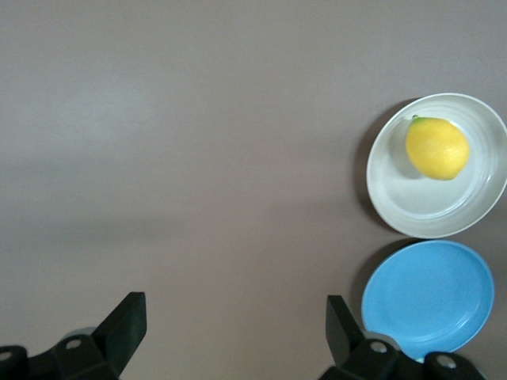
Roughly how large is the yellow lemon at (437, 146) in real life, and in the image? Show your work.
True size ≈ 7.0 cm
Edge pixels: (430, 177), (444, 119)
Apparent size = √((444 - 430)² + (177 - 119)²) = 60 px
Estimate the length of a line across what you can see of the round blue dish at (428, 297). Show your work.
True size ≈ 17.3 cm
Edge pixels: (380, 265), (482, 328)
Apparent size = √((482 - 380)² + (328 - 265)²) = 120 px
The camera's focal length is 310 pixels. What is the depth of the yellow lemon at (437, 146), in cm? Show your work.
Depth = focal length × true size / apparent size = 310 × 7.0 / 60 = 36.2 cm
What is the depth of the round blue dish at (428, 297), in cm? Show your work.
Depth = focal length × true size / apparent size = 310 × 17.3 / 120 = 44.7 cm
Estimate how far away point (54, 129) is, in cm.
39.5
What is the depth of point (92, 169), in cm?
40.6
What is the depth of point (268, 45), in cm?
38.2
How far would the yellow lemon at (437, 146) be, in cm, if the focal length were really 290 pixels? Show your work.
Depth = focal length × true size / apparent size = 290 × 7.0 / 60 = 33.8 cm
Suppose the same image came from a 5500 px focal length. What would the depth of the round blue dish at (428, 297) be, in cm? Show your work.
Depth = focal length × true size / apparent size = 5500 × 17.3 / 120 = 792.9 cm
